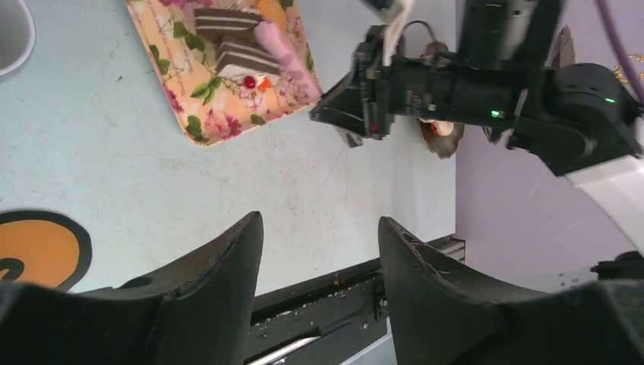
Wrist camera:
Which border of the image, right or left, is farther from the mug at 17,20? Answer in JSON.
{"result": "right"}

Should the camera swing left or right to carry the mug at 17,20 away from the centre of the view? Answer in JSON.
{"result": "right"}

